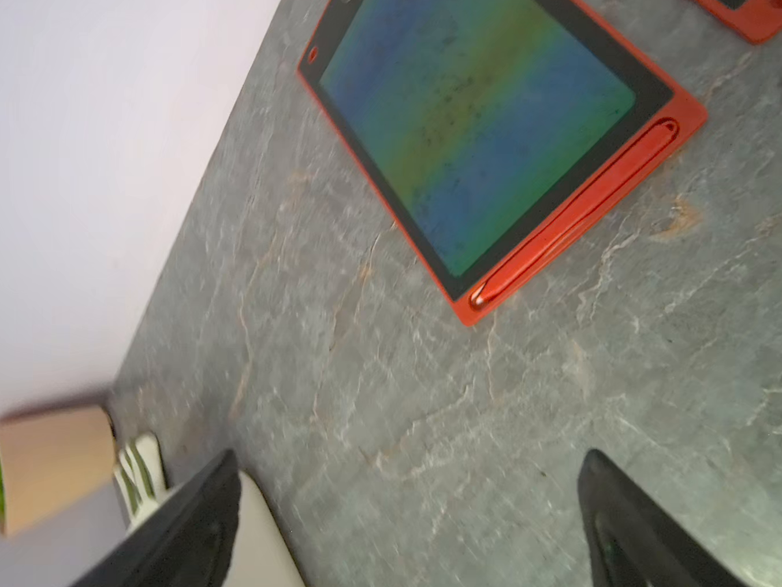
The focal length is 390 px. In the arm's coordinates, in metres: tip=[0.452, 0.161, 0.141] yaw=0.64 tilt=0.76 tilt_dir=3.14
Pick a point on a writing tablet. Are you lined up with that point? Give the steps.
Writing tablet: at (504, 115)
Where the gripper would land if lowered straight down: (561, 356)
Error right in the picture ≈ -0.031 m
Error up in the picture ≈ 0.116 m
Picture right, in the arm's axes = (cos(yaw), sin(yaw)) = (cos(0.64), sin(0.64)) = (0.802, 0.597)
Picture up, in the arm's axes = (-sin(yaw), cos(yaw)) = (-0.597, 0.802)
Move = error right × picture right + error up × picture up = -0.031 × (0.802, 0.597) + 0.116 × (-0.597, 0.802) = (-0.094, 0.075) m
Target = tip + move = (0.452, 0.161) + (-0.094, 0.075) = (0.358, 0.236) m
Distance to move = √((-0.094)² + 0.075²) = 0.120 m
Lined up (within 0.02 m)? 0.120 ≥ 0.02, so no
